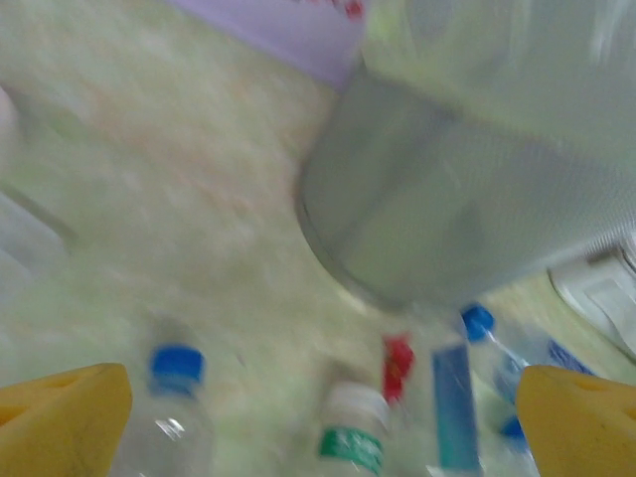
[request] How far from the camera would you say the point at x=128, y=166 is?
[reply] That's 31.1 cm.
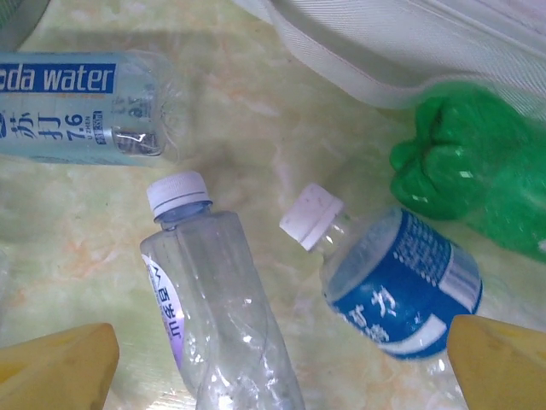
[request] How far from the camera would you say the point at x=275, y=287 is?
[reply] That's 20.6 cm.
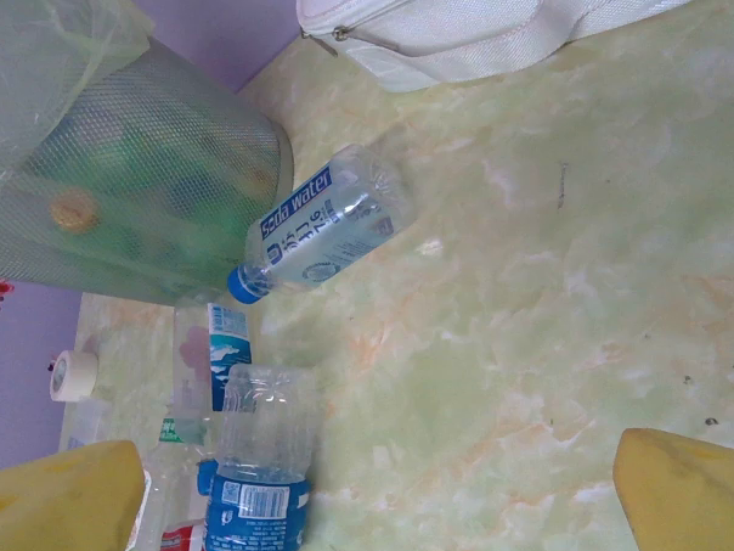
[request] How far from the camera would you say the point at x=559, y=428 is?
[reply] That's 23.2 cm.
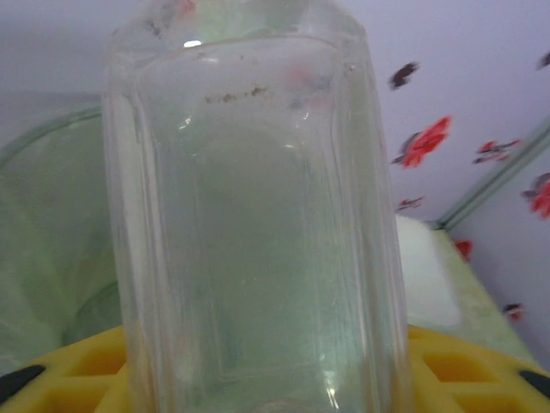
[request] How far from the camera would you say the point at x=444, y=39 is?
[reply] That's 43.9 cm.
